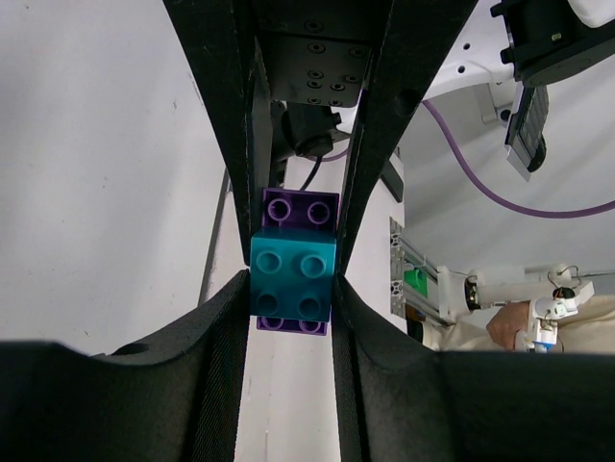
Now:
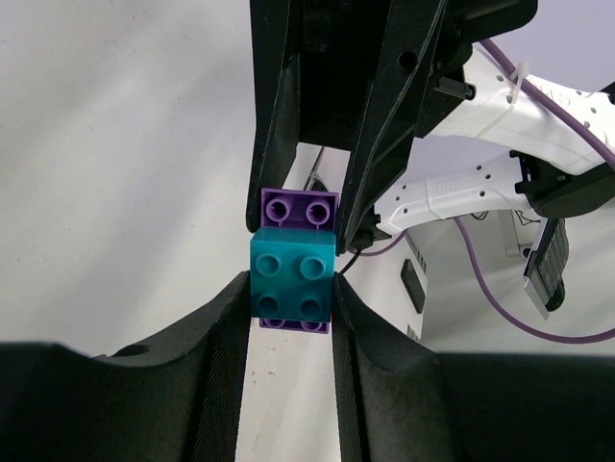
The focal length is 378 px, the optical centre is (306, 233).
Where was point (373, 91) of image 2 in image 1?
moved
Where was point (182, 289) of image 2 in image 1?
[113, 255]
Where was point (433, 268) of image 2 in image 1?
[407, 150]
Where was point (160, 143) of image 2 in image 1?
[19, 76]
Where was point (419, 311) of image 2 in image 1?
[399, 200]
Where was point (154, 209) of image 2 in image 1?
[41, 168]
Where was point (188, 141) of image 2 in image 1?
[62, 65]
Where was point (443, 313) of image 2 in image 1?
[423, 194]
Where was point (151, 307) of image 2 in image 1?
[78, 288]
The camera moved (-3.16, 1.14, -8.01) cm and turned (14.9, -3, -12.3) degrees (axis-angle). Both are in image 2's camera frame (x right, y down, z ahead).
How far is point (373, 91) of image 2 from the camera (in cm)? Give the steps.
Same point in image 1: it moved, so can't triangulate
Estimated depth ≈ 14.8 cm
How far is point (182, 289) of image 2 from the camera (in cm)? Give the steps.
Same point in image 1: (113, 255)
Lens distortion: small
With the camera's turn undone = (113, 255) rotated by (-14.9, 3, 12.3) degrees = (120, 314)
Parallax in x = 120 - 182 = -62 px
Pixels from centre = 120 - 306 = -186 px
Depth = (focal length × move right - pixels from centre × move ahead) / parallax = (378 × (-3.16) - (-186) × (-8.01)) / (-62) = (-1194.48 - 1489.86) / (-62) = -2684.34 / (-62) = 43.3 cm
